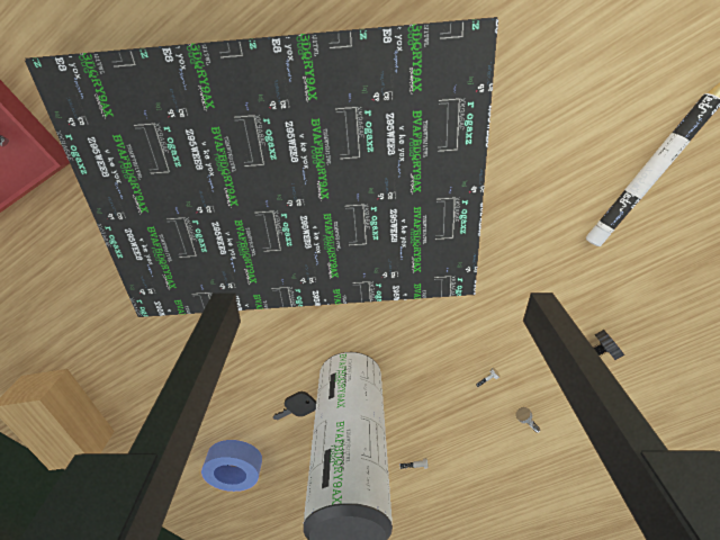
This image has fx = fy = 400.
Depth of the bolt near (488, 377) from the viewer (mm)? A rough figure will do. Format: JSON -> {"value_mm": 343}
Tell me the distance between the camera and the marker near (656, 165). Give it in mm. A rough figure will do. Format: JSON -> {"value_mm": 248}
please estimate depth for the book near (284, 163)
Give it in mm. A rough figure will do. Format: JSON -> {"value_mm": 228}
How far is the key near (297, 405) beyond point (275, 163) as seen from the camera (mm)? A rough figure will do. Format: JSON -> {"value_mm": 135}
